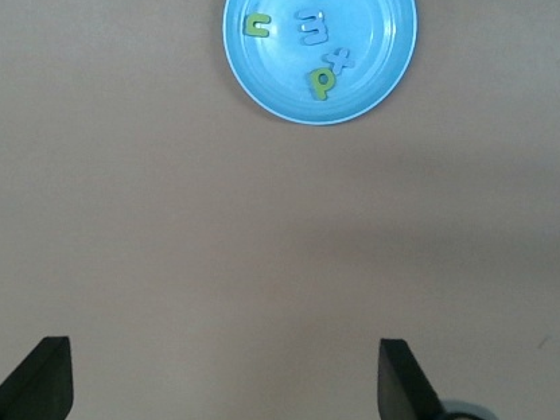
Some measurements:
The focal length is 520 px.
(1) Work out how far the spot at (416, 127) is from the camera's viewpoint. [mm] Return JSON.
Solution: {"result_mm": 579}
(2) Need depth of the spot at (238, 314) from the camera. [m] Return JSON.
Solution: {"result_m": 0.633}
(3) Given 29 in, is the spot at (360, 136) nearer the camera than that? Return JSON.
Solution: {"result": true}
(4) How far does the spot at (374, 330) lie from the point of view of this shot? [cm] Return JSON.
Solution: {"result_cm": 63.9}
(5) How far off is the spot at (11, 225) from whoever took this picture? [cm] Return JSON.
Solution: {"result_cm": 60.2}
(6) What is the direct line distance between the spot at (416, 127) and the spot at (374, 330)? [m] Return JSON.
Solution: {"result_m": 0.245}
